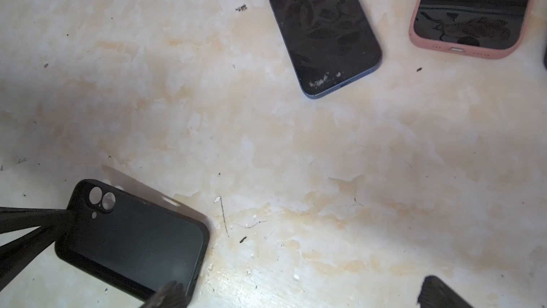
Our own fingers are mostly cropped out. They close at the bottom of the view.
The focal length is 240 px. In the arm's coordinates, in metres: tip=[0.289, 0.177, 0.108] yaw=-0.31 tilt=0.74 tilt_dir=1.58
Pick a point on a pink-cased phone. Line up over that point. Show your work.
Pink-cased phone: pixel (471, 3)
Where the gripper would land: (333, 253)
Error right in the picture ≈ 0.111 m
Error up in the picture ≈ 0.166 m
Picture right, in the arm's axes = (cos(yaw), sin(yaw)) = (cos(-0.31), sin(-0.31)) = (0.952, -0.305)
Picture up, in the arm's axes = (-sin(yaw), cos(yaw)) = (0.305, 0.952)
Move = error right × picture right + error up × picture up = 0.111 × (0.952, -0.305) + 0.166 × (0.305, 0.952) = (0.156, 0.124) m
Goal = tip + move = (0.289, 0.177) + (0.156, 0.124) = (0.445, 0.301) m
Distance to move = √(0.156² + 0.124²) = 0.199 m
Lined up to begin with (within 0.02 m)? 0.199 ≥ 0.02, so no
